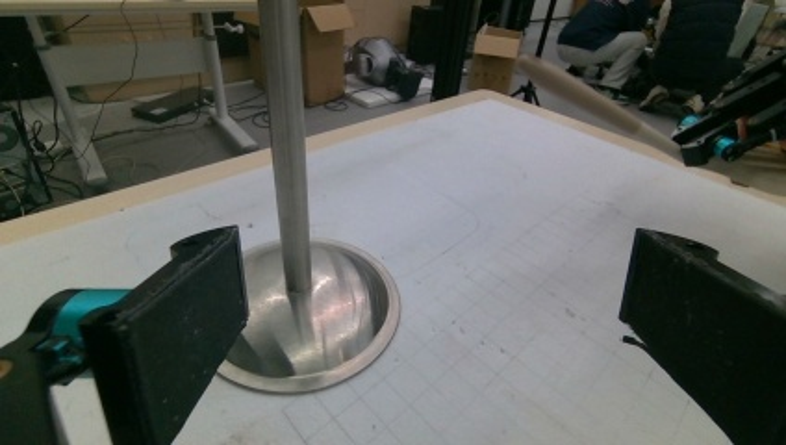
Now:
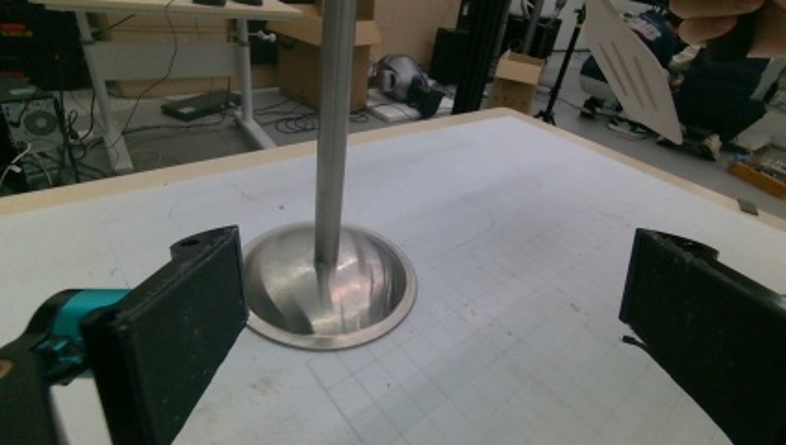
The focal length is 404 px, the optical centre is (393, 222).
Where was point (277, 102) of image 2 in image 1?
[252, 96]
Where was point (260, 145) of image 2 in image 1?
[237, 143]
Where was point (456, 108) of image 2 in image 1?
[436, 89]
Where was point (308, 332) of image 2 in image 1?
[283, 374]
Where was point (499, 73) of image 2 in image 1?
[477, 48]
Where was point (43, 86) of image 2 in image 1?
[1, 96]
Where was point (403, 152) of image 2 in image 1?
[379, 150]
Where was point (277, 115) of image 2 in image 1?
[253, 110]
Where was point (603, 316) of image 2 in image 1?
[600, 319]
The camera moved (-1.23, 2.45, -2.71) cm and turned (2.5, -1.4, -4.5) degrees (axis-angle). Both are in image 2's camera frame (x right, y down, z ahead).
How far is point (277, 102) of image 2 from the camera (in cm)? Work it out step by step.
Same point in image 1: (252, 96)
Lens distortion: small
Without the rotation = (252, 96) rotated by (-2.5, 1.4, 4.5) degrees = (274, 106)
Shift in y = 106 - 102 = 4 px, too small to triangulate
Estimated depth ≈ 240.7 cm
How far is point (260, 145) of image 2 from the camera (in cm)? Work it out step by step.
Same point in image 1: (237, 143)
Lens distortion: small
Without the rotation = (237, 143) rotated by (-2.5, 1.4, 4.5) degrees = (255, 150)
Shift in x = 255 - 260 = -5 px, too small to triangulate
Estimated depth ≈ 186.7 cm
